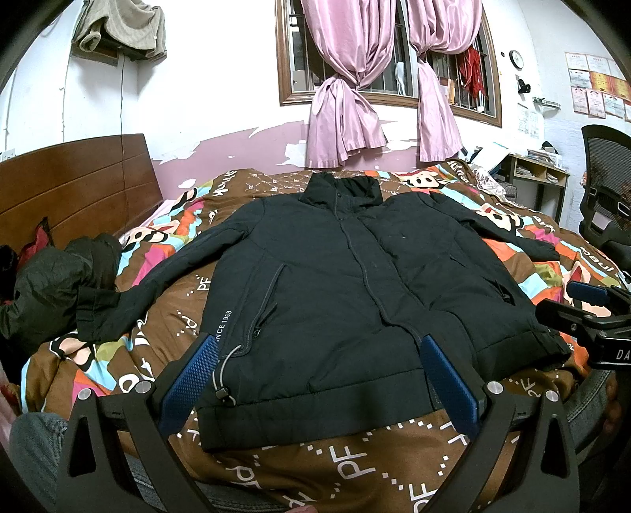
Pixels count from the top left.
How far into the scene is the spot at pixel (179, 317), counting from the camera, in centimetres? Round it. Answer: 30 centimetres
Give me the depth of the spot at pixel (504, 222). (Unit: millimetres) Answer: 636 millimetres
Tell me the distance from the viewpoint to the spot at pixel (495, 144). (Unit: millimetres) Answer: 1148 millimetres
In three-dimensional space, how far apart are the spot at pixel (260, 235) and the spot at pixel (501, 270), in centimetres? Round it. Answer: 36 centimetres
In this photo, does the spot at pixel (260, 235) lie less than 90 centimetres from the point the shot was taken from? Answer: yes
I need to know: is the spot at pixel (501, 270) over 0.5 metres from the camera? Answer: no
